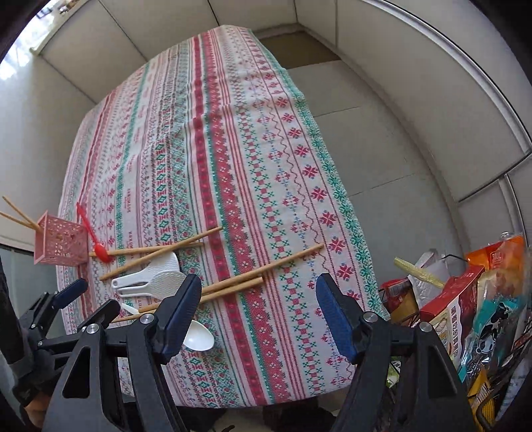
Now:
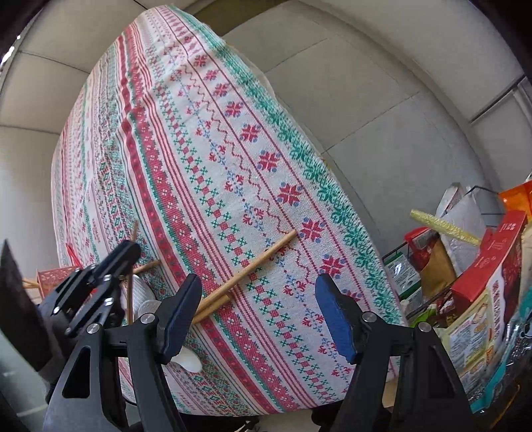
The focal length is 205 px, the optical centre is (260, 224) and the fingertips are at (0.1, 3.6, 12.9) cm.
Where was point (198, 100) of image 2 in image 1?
[274, 132]
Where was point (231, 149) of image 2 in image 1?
[294, 177]
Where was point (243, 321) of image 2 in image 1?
[267, 305]
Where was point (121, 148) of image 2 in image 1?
[186, 139]
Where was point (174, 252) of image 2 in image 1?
[221, 238]
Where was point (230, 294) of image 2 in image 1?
[263, 282]
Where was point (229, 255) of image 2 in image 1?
[272, 251]
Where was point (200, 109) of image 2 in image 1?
[275, 140]
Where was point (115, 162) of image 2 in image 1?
[176, 149]
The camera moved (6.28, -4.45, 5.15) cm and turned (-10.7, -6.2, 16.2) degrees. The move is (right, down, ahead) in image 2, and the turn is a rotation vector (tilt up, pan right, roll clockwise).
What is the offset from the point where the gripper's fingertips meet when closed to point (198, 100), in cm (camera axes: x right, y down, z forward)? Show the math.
In image 1: (274, 132)
Lens distortion: too large to triangulate
Estimated depth ≈ 16.4 cm
Right of the camera ≈ -5.9 cm
Down from the camera ≈ -12.0 cm
Offset = (right, down, depth) - fingertips = (-5.9, -12.0, 16.4) - (0.1, 3.6, 12.9) = (-6.0, -15.6, 3.5) cm
Between the fingers? no
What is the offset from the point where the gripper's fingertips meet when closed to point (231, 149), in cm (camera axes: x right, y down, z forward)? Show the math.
In image 1: (294, 177)
Lens distortion: small
Corrected for the turn = (294, 177) rotated by (10.7, 6.2, -16.2) degrees = (299, 121)
Parallax in x = 299 - 231 = 68 px
Pixels from centre = 299 - 260 = 39 px
Depth = (focal length * move right - pixels from centre * move ahead) / parallax = (205 * 6.28 - 39 * 5.15) / 68 = (1287.4 - 200.85) / 68 = 1086.55 / 68 = 16.0 cm
Right of the camera ≈ -2.4 cm
Down from the camera ≈ -6.3 cm
Offset = (right, down, depth) - fingertips = (-2.4, -6.3, 16.0) - (0.1, 3.6, 12.9) = (-2.5, -9.9, 3.1) cm
Between the fingers? no
